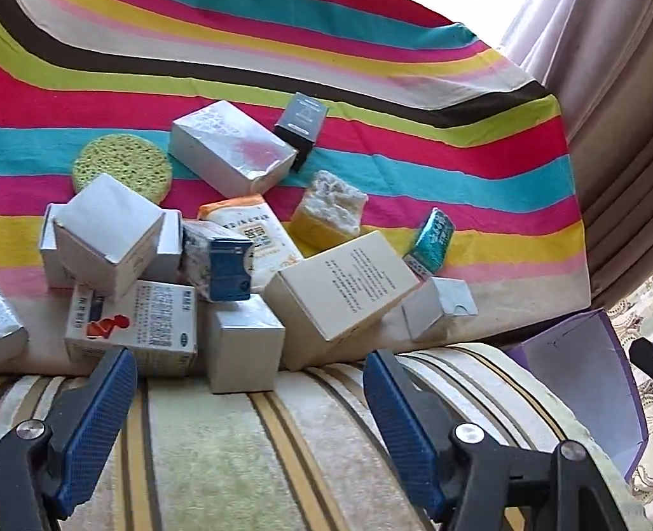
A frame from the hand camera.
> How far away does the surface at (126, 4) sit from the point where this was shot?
40.2 centimeters
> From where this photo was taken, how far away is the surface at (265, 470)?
14.4 centimeters
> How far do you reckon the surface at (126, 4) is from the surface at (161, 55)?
12.6 centimeters
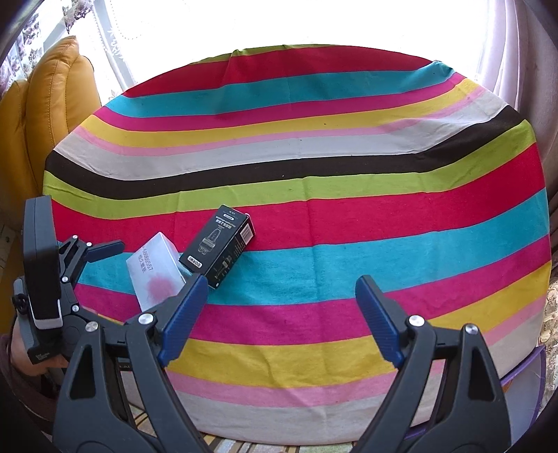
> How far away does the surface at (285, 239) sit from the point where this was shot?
24.9 centimeters
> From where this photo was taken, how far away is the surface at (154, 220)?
29.0 centimeters
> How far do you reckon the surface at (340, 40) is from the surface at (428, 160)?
32.3 centimeters
